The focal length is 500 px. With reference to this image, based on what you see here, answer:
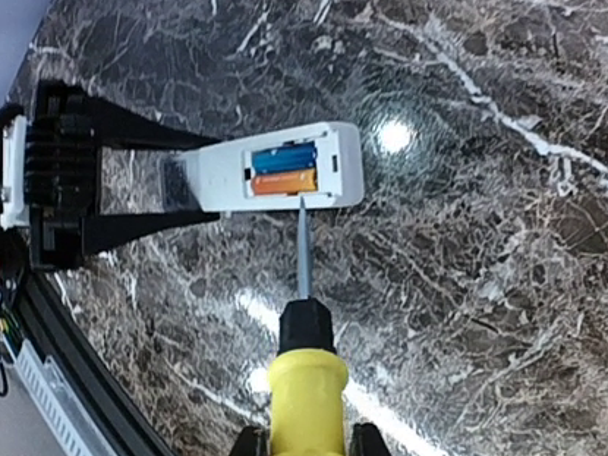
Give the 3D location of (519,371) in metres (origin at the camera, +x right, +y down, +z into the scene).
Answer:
(0.115, 0.078, 0.246)

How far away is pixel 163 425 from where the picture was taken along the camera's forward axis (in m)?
0.378

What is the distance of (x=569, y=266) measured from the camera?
23.8cm

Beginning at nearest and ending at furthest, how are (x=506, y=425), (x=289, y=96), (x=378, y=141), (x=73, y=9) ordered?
(x=506, y=425) < (x=378, y=141) < (x=289, y=96) < (x=73, y=9)

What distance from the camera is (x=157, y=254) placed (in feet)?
1.319

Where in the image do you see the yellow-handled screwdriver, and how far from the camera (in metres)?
(305, 411), 0.097 metres

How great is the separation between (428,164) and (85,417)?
0.385m

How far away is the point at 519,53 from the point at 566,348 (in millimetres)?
168

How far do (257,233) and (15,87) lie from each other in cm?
50.9

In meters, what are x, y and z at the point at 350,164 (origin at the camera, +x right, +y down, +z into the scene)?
(0.019, -0.026, 0.203)

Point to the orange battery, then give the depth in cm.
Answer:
(286, 184), 22.1 cm

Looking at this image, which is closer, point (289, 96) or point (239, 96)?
point (289, 96)

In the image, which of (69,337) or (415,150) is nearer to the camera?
(415,150)

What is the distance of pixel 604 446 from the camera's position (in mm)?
215

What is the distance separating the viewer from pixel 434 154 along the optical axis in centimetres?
28.6

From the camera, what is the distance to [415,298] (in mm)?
283

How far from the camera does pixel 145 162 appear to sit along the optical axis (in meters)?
0.424

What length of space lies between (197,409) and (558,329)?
0.261 meters

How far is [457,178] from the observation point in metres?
0.278
